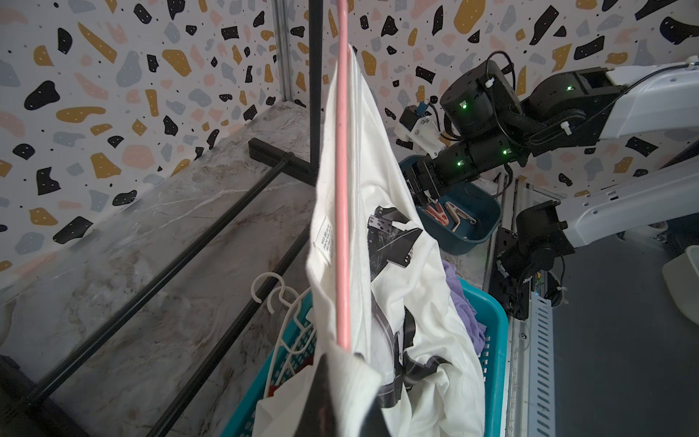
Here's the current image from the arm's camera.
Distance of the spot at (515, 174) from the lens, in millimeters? 709 millimeters.
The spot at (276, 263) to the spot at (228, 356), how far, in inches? 6.4 inches.
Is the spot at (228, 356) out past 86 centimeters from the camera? No.
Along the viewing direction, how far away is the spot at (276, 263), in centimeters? 47.6 centimeters.
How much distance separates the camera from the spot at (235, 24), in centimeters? 61.0 centimeters.
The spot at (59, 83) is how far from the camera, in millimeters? 379 millimeters.
